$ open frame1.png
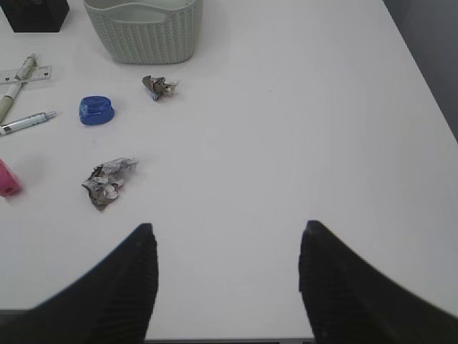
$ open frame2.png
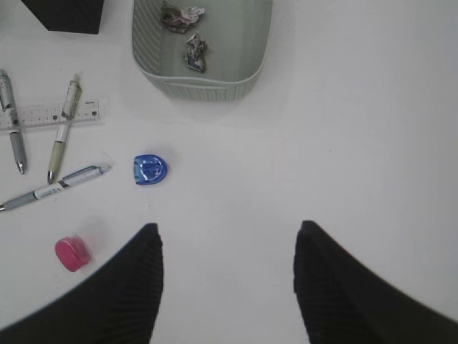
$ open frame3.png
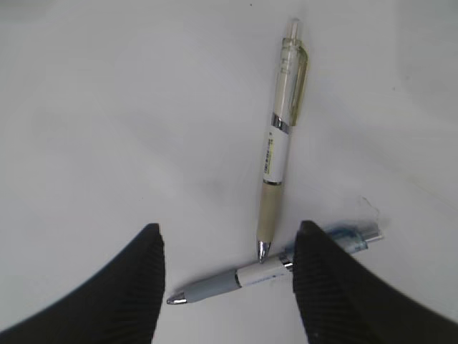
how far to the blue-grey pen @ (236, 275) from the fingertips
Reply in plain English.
Something like 12.7 centimeters.
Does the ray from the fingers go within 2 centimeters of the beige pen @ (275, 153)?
Nope.
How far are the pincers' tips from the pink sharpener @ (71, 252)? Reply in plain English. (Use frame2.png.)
Estimated at 33.9 centimeters.
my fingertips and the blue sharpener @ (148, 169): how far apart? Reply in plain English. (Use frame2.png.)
Around 33.2 centimeters to the blue sharpener @ (148, 169).
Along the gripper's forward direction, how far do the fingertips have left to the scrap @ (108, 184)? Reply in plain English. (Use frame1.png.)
23.8 centimeters more.
